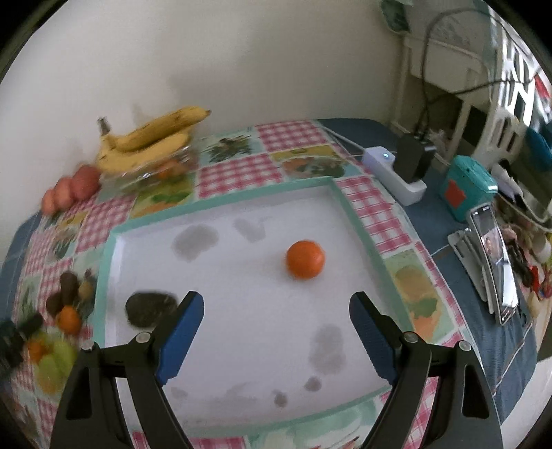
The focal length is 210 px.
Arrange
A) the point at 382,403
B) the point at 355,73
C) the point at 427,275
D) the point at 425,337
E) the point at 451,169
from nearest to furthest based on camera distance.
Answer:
the point at 382,403 → the point at 425,337 → the point at 427,275 → the point at 451,169 → the point at 355,73

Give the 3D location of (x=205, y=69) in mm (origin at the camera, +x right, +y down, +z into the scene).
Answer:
(-135, -326, 300)

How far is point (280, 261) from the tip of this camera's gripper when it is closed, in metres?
0.083

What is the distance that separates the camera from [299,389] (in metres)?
0.141

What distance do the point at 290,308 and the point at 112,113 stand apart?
499mm

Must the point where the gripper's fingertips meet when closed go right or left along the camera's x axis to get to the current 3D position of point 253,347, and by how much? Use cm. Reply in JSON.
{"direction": "left", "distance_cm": 1.9}

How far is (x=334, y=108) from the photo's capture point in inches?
16.75

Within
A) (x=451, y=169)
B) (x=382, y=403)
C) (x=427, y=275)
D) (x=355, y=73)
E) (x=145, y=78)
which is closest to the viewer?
(x=382, y=403)

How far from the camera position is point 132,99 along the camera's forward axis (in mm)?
291

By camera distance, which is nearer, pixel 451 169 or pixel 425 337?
pixel 425 337

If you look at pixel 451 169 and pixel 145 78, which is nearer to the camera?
pixel 451 169

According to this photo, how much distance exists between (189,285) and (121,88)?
16.55 inches

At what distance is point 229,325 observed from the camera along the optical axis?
0.176 meters

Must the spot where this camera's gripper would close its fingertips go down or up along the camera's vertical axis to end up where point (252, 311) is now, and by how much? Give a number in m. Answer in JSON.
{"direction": "down", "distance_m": 0.030}

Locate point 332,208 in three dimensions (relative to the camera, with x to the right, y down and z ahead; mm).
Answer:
(69, -35, 248)

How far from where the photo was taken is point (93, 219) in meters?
0.274

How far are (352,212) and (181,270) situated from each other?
0.634 ft

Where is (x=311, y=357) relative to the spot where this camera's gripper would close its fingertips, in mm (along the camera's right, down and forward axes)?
(30, 65, 27)

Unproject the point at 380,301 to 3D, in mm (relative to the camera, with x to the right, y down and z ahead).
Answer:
(101, 61, 178)

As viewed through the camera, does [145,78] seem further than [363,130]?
No

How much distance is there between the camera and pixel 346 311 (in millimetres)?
179

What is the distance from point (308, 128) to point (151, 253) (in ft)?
1.211

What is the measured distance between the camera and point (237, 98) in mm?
365

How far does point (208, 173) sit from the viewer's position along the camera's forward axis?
31.6 cm

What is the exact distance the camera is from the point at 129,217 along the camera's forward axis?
10.36 inches

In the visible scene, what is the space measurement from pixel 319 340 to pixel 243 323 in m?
0.069

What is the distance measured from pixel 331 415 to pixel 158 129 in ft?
1.362
